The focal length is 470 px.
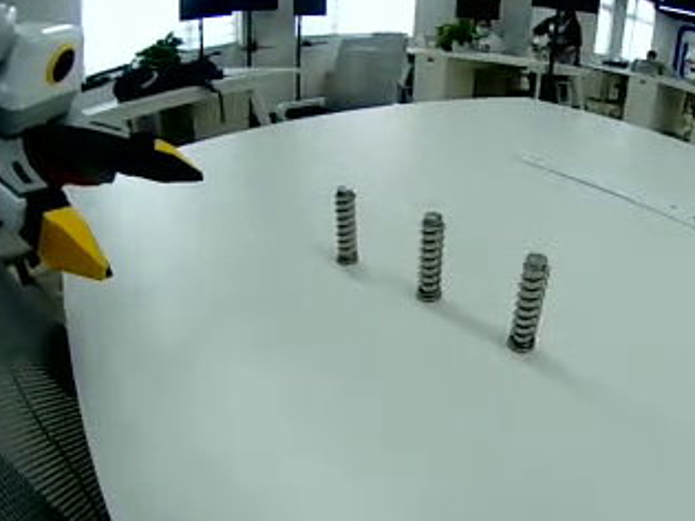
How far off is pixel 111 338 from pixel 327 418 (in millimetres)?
178

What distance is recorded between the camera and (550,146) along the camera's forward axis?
2.257 ft

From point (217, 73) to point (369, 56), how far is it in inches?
36.59

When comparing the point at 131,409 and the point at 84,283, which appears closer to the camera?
the point at 131,409

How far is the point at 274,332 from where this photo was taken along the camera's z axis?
28.9cm

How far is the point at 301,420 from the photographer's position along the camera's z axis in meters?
0.221

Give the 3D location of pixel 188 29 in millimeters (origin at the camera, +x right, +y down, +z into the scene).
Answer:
(-1719, -2325, 4100)

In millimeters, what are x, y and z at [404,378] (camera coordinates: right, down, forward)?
(30, 63, 242)

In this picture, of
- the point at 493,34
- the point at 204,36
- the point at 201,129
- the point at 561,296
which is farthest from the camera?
the point at 493,34

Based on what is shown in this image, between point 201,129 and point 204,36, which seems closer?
point 201,129

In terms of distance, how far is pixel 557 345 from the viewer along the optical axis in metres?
0.255

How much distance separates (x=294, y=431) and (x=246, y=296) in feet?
0.441

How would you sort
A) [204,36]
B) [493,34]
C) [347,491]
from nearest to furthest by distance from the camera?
[347,491] < [204,36] < [493,34]

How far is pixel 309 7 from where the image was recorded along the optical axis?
4.456 m

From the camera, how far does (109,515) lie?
17.5 cm

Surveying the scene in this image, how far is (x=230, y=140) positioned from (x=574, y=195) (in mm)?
572

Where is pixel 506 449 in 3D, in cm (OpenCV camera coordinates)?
(7.2, 8.8, 19.2)

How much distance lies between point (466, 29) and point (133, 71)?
343.5 cm

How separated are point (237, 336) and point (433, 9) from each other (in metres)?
6.091

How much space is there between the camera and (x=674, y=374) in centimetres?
22.1

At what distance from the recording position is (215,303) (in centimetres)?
32.4

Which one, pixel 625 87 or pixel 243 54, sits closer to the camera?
pixel 243 54

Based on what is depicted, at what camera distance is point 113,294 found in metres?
0.349
